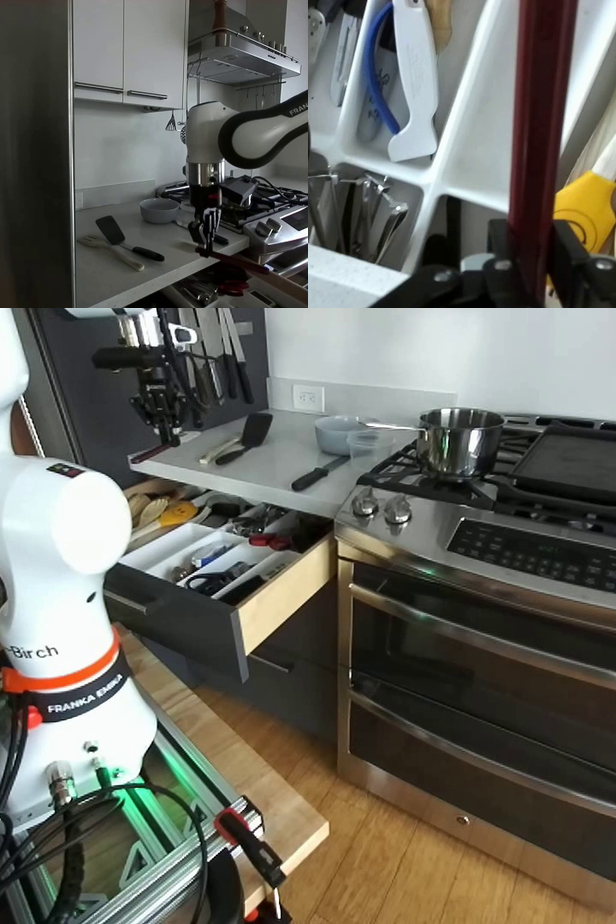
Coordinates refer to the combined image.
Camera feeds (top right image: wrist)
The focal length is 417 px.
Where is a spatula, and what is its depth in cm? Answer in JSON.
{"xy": [544, 113], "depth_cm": 13.6}
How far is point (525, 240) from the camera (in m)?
0.157
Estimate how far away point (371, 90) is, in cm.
36.2
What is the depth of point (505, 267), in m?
0.127
